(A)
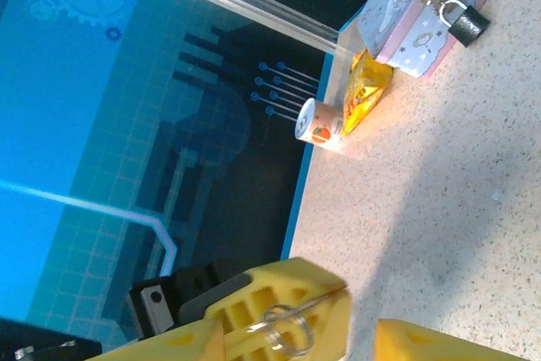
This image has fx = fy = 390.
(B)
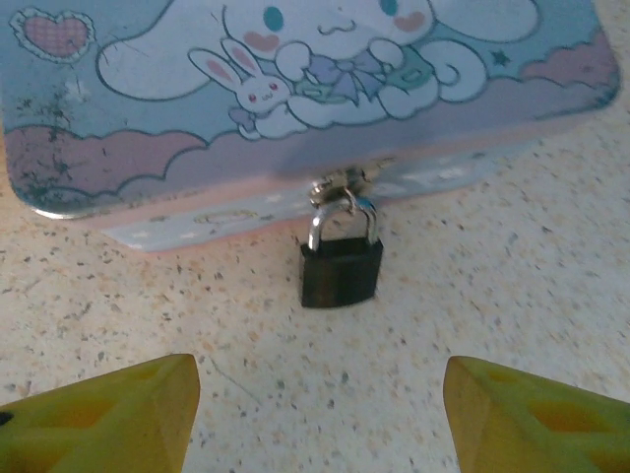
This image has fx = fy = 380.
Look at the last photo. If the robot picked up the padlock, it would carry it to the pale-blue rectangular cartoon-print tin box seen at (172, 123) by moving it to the left in the frame.
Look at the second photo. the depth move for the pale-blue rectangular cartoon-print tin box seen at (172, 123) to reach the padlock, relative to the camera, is farther
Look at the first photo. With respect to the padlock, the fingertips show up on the left side of the frame.
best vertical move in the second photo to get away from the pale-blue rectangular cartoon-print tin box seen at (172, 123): down
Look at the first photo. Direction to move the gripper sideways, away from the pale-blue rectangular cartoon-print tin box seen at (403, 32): left.
